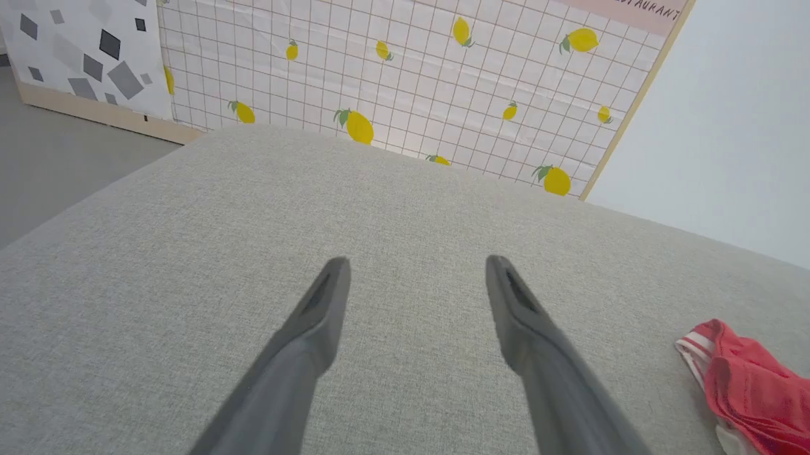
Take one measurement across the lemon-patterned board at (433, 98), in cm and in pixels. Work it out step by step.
Real size ≈ 125.3 cm
Edge pixels: (174, 98), (636, 98)
Size in the image = 636 − 174 = 462 px
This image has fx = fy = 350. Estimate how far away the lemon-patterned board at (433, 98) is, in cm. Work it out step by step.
Depth = focal length × real size ÷ size in the image = 350 × 125.3 ÷ 462 = 94.9 cm
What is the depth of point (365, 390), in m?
0.20
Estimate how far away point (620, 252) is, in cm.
37.7
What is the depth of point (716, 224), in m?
1.18
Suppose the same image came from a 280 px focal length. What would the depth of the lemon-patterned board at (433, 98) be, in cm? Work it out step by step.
Depth = focal length × real size ÷ size in the image = 280 × 125.3 ÷ 462 = 75.9 cm
